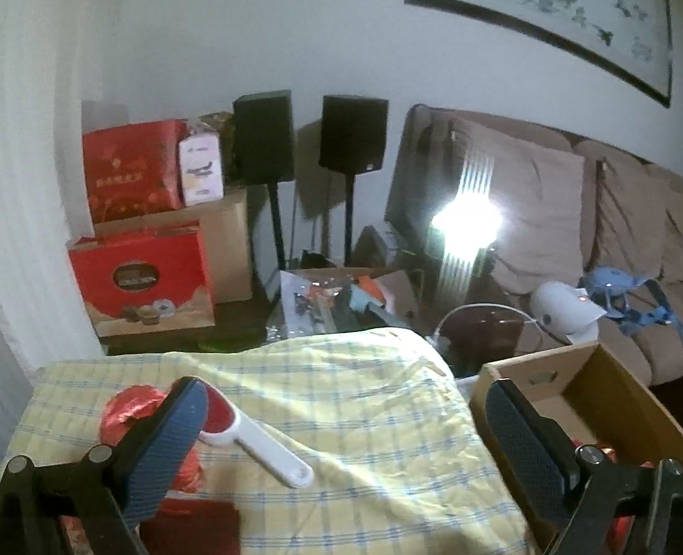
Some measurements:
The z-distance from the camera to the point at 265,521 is 25 cm.
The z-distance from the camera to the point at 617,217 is 103 cm.
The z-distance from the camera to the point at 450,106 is 109 cm.
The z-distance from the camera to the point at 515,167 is 93 cm.
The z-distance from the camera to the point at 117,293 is 67 cm.
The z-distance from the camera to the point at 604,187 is 103 cm.
